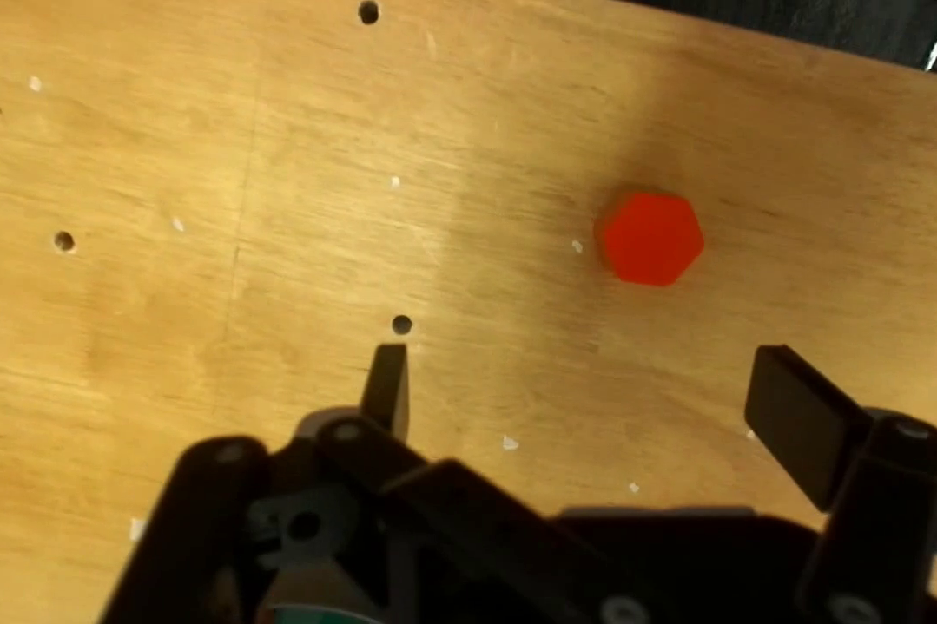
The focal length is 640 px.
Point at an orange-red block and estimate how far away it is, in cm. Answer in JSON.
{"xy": [647, 231], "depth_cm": 24.6}
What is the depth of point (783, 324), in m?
0.280
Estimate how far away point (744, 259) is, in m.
0.275
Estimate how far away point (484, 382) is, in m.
0.297
